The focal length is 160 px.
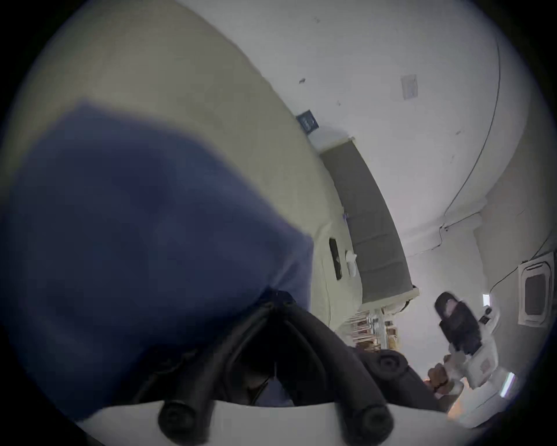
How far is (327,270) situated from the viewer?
0.45 meters

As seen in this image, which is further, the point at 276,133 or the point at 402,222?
the point at 402,222

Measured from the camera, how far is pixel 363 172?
3.212 feet

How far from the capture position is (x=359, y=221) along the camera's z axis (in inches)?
34.70

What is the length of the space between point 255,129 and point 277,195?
148mm

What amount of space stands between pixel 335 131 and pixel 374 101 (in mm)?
412

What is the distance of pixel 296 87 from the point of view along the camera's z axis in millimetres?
813

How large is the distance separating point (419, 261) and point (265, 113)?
4412 millimetres

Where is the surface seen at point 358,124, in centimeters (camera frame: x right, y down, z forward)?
(63.8, -79.9, 107.1)

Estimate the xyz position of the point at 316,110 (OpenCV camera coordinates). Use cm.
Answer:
(26.5, -80.4, 97.7)

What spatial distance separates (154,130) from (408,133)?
1.83 meters

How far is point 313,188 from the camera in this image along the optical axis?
1.826ft

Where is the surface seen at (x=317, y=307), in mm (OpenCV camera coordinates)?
(82, 180, 316)

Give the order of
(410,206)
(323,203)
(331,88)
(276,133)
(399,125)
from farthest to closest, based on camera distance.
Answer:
(410,206), (399,125), (331,88), (323,203), (276,133)

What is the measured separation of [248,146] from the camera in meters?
0.25

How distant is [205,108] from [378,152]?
168.3 centimetres

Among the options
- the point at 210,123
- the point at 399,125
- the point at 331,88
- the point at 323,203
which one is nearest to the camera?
the point at 210,123

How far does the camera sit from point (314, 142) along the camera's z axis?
1.24m

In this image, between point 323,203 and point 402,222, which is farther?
point 402,222

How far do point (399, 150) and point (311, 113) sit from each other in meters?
1.06

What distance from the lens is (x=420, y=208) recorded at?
7.208ft

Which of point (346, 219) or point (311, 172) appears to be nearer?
point (311, 172)

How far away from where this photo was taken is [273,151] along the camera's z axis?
0.35m
